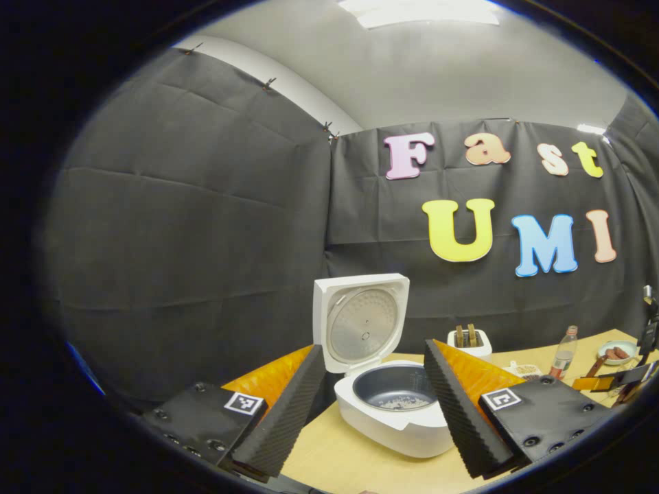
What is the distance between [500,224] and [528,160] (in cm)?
47.2

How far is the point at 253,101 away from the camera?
794mm

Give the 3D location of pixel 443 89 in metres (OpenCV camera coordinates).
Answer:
(1.211, -2.158, 1.678)

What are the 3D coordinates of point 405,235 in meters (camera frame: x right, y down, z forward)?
(0.361, -0.063, 1.001)

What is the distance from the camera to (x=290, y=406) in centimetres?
7.5

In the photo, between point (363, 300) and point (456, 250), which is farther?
point (456, 250)

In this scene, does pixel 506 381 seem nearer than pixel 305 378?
Yes

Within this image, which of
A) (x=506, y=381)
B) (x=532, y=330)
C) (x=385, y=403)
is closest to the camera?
(x=506, y=381)

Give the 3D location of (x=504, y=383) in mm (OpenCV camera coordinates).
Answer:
(77, 75, 58)

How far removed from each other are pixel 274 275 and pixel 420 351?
0.768 metres

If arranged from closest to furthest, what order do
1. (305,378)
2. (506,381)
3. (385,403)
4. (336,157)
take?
(506,381) < (305,378) < (385,403) < (336,157)

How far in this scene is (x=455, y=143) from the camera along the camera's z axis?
36.80 inches

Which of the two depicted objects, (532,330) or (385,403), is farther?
(532,330)

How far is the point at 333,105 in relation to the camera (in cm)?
246.7

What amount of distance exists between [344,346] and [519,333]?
0.806 metres

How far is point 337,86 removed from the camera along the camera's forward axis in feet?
6.902

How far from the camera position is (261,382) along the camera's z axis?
91mm

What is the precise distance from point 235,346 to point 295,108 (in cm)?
142.0

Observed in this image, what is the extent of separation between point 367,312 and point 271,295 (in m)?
0.528

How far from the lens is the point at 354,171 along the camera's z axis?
124.4 cm

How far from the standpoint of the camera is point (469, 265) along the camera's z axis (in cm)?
80.8

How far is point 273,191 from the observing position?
94.8 cm

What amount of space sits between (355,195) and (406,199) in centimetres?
30.2
